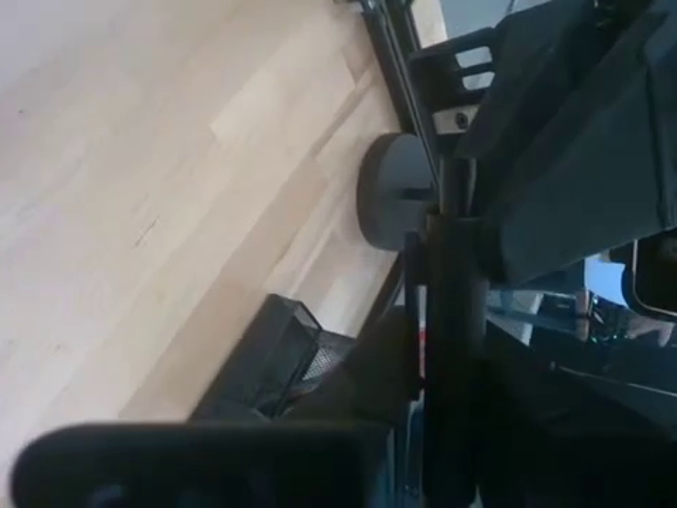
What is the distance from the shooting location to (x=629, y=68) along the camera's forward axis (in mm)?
83

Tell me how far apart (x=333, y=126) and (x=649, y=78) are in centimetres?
42.7

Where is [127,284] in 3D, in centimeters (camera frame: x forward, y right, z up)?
(32.8, -14.5, -2.1)

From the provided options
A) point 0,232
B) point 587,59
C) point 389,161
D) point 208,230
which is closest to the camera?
point 587,59

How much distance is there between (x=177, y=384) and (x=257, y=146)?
21.0cm

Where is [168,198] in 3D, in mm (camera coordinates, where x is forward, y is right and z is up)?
(344, -123, 41)

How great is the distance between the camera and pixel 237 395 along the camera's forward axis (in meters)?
0.402

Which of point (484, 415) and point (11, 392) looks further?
point (11, 392)

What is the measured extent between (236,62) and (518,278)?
34.9 cm

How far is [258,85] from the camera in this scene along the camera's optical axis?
1.303 feet

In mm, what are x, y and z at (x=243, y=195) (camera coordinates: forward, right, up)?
(404, -81, 51)

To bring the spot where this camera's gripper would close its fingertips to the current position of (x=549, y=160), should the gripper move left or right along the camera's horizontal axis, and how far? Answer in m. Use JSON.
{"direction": "right", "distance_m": 0.020}

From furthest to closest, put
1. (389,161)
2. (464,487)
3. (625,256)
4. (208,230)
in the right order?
1. (389,161)
2. (208,230)
3. (625,256)
4. (464,487)

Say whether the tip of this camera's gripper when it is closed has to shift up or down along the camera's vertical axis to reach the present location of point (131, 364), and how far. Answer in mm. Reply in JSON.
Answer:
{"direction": "down", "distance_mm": 61}

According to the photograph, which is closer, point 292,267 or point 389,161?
point 292,267

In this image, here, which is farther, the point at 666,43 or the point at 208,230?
the point at 208,230

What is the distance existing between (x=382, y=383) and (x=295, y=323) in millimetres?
411

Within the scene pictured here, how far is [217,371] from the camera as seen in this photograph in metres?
0.412

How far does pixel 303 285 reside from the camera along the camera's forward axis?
49.5 centimetres

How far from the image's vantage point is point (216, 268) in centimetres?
39.2

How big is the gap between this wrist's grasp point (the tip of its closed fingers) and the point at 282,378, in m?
0.360

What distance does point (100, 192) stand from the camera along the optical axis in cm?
30.3

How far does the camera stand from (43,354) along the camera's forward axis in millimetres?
290

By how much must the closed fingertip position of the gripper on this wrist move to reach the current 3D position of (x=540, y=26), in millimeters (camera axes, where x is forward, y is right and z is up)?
(12, 35, 82)

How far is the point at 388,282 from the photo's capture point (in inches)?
25.37

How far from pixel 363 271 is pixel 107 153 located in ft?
1.158
